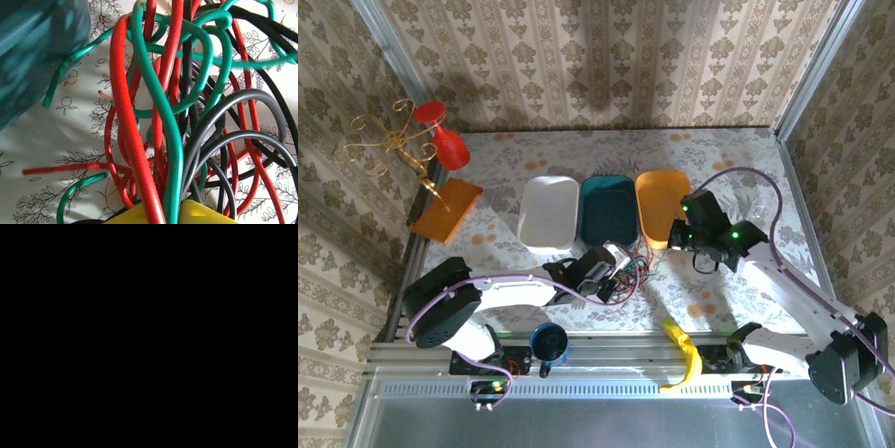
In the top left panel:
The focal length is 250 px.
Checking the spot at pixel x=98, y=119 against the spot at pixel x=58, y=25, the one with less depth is the spot at pixel x=58, y=25.
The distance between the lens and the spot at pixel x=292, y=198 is 12.7 cm.
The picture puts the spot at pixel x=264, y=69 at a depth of 14.8 cm.
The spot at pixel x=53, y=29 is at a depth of 10.2 cm.
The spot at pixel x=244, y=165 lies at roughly 13.1 cm from the camera.
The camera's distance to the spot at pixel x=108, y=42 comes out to 15.1 cm.
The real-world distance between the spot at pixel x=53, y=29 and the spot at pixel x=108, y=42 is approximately 5.2 cm.
